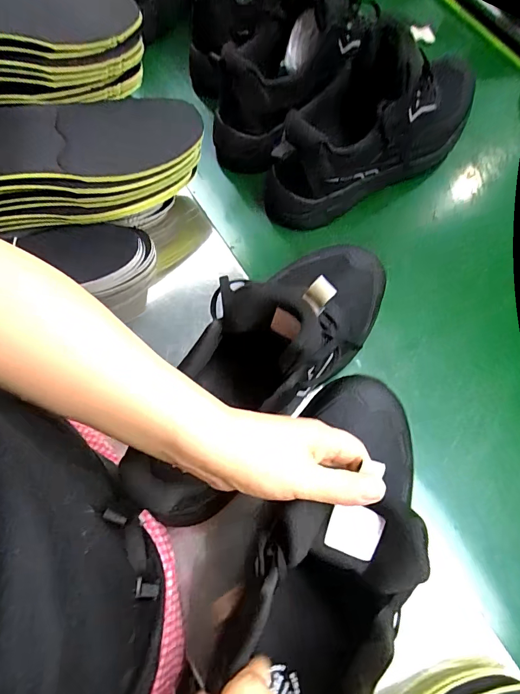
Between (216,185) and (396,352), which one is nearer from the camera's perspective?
(396,352)

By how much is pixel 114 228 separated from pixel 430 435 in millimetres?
404

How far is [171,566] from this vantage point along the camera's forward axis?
1.051 ft

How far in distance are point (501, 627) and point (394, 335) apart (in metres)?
0.303

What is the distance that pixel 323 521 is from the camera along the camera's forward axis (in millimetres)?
250

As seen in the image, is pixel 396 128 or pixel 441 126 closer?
pixel 396 128

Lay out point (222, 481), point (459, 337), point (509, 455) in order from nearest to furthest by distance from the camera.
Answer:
1. point (222, 481)
2. point (509, 455)
3. point (459, 337)

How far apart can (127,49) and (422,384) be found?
47.0 centimetres

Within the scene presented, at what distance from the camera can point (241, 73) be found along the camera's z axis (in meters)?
0.455

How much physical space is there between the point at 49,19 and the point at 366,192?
15.24 inches

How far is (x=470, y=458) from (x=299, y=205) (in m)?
0.343

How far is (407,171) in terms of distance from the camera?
0.500 metres

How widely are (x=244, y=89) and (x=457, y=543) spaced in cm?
57.0

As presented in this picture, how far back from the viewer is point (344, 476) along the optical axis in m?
0.243

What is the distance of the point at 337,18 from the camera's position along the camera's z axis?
437 millimetres

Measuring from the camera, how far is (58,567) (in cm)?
19.2

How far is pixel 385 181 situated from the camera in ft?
1.615

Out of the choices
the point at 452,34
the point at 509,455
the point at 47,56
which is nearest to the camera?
the point at 47,56

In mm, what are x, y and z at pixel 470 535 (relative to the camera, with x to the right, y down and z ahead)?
(220, 197, 410)

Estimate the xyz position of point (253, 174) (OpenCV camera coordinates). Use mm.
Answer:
(-9, -231, 527)

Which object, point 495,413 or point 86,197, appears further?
point 495,413

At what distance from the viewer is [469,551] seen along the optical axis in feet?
1.331

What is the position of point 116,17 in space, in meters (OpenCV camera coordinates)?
(-0.174, -0.400, 0.478)
